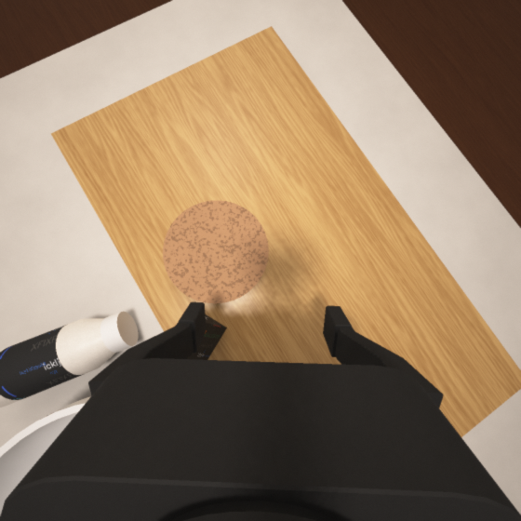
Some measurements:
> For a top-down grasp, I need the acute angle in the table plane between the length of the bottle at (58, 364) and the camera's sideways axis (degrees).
22
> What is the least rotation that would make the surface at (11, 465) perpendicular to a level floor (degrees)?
14
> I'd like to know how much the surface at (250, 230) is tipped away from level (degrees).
0
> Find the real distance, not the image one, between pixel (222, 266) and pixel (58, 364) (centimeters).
14.2
